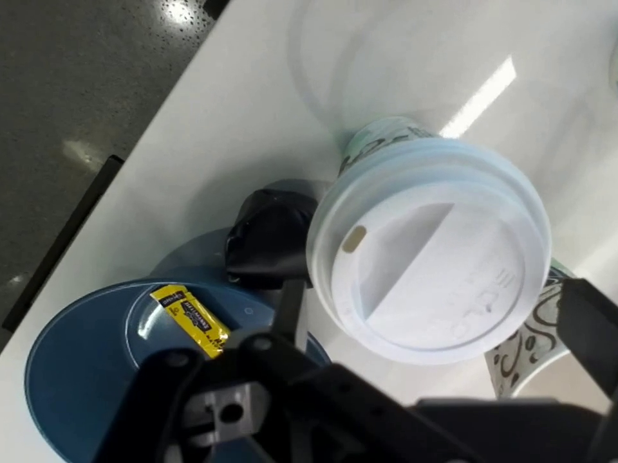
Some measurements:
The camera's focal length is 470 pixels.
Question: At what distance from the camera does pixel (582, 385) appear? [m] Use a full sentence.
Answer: The estimated depth of pixel (582, 385) from the camera is 0.210 m.

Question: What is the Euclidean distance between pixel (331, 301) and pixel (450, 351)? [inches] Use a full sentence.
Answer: The segment joining pixel (331, 301) and pixel (450, 351) has a length of 2.0 in.

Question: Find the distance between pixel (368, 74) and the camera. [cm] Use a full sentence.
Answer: From where the picture was taken, pixel (368, 74) is about 25.1 cm away.

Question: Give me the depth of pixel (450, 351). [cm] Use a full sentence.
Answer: Pixel (450, 351) lies at roughly 17.6 cm from the camera.

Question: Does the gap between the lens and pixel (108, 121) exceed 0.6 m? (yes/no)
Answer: Yes

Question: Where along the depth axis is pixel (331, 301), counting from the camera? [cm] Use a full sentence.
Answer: The depth of pixel (331, 301) is 17.1 cm.

